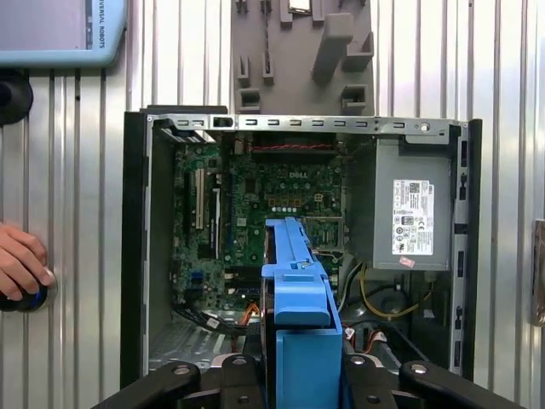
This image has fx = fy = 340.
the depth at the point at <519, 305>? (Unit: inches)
20.1 in
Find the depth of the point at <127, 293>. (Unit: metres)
0.339 m
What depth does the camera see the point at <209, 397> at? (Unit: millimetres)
103 mm
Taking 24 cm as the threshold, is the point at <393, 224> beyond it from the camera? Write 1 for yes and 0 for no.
1
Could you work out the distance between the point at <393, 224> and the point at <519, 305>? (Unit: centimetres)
32.6 cm
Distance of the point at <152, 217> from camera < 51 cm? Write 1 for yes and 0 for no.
1
